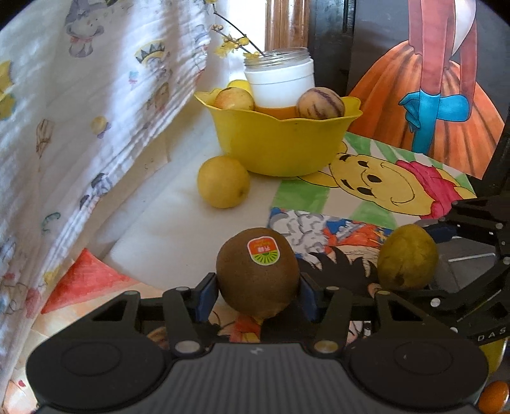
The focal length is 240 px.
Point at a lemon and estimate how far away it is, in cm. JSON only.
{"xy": [223, 182], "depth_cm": 23.1}
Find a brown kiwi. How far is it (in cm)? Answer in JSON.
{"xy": [257, 275], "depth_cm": 13.2}
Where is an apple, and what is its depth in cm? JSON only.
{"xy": [234, 99], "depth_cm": 25.8}
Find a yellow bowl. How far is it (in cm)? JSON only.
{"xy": [277, 150], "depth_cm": 24.8}
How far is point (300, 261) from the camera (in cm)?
20.4
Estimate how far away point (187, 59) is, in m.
0.214
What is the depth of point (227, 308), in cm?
16.9
